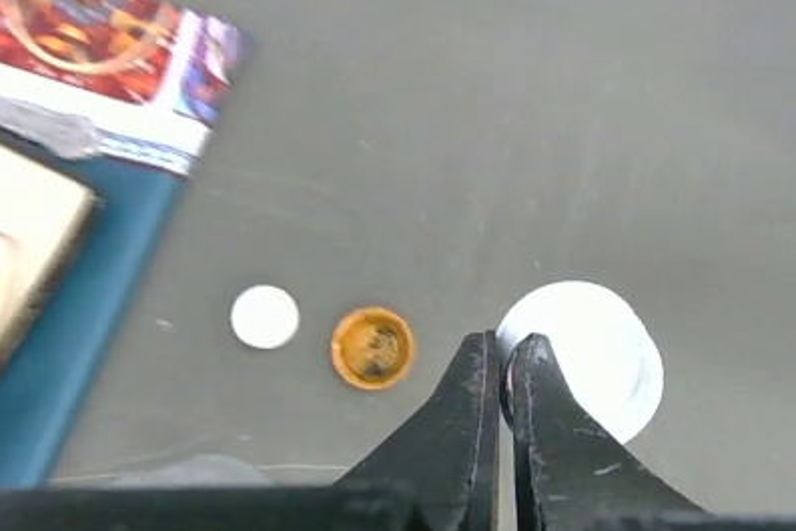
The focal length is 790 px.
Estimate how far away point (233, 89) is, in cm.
42.7
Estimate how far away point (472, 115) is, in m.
0.441
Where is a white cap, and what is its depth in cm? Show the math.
Pixel: (602, 343)
Endpoints: (521, 300), (661, 397)
Apparent span = sqrt((661 - 521)**2 + (397 - 300)**2) = 170 px
Real span ~ 3.2 cm
Distance from the camera = focal length * real span / apparent span = 790 * 3.2 / 170 = 14.9 cm
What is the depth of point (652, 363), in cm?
14.7
